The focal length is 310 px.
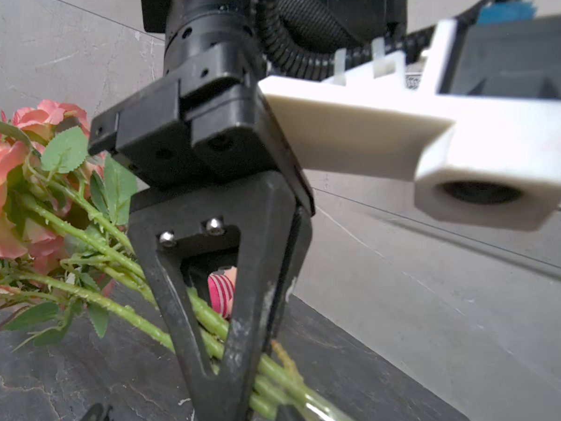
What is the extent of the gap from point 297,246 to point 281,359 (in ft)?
0.13

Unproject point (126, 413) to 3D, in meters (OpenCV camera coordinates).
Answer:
(-0.162, 0.202, 0.290)

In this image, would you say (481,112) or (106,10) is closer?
(481,112)

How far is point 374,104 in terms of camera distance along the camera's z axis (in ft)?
0.34

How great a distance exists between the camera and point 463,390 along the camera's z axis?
0.55 meters

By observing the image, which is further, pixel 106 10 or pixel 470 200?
pixel 106 10

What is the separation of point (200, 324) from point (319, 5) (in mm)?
154

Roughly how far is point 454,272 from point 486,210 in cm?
52.4

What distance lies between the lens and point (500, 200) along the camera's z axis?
105mm

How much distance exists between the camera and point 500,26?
104mm

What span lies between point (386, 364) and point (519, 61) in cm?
56.6

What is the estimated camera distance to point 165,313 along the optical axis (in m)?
0.11

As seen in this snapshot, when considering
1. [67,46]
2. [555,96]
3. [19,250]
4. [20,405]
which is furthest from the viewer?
[67,46]

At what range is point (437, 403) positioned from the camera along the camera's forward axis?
0.52 meters

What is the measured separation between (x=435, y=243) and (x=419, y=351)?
0.17 meters

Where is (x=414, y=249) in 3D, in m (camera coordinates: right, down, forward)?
(0.220, 0.067, 0.623)

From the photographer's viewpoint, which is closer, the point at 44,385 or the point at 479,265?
the point at 44,385

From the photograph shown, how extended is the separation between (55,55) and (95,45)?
7.2 cm

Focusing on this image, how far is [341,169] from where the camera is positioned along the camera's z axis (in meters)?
0.13

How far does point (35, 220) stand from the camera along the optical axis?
172 mm

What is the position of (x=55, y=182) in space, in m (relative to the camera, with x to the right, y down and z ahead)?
(-0.138, -0.017, 0.167)

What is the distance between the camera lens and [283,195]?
11.0 cm

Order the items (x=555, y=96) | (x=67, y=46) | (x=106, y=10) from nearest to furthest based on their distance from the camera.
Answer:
(x=555, y=96) < (x=67, y=46) < (x=106, y=10)
